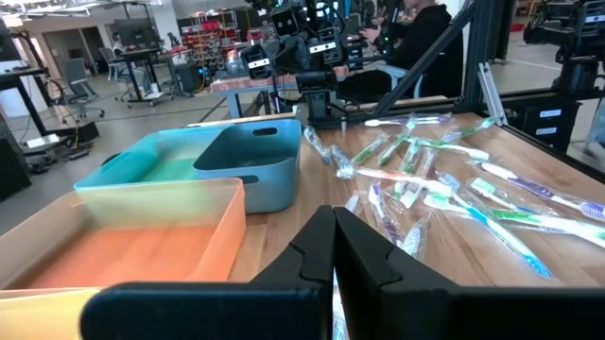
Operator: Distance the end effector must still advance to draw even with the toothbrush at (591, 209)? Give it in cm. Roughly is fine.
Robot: Estimated 21 centimetres.
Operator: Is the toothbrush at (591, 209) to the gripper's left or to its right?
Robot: Hmm, right.
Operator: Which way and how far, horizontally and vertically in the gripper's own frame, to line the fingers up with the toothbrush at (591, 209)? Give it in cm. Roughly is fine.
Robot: You'd move 31 centimetres to the right and 10 centimetres down.
